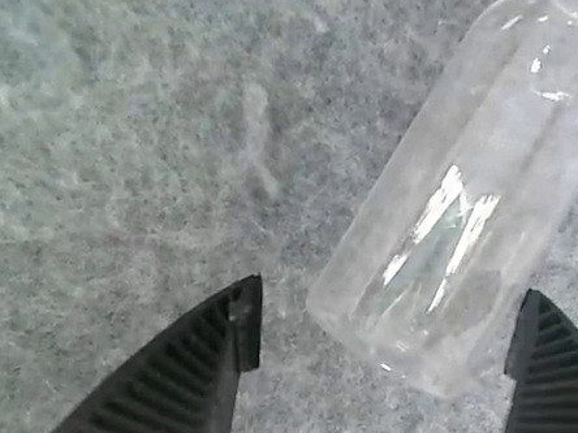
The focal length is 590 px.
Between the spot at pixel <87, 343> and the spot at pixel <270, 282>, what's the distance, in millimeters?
Approximately 46 millimeters
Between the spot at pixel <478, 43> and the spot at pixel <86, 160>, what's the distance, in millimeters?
Approximately 105 millimeters
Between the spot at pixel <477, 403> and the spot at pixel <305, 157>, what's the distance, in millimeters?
Approximately 98 millimeters
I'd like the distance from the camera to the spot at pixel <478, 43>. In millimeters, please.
Approximately 156 millimeters
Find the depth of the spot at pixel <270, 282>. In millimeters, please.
Approximately 156 millimeters
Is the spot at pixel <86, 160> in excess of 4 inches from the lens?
Yes
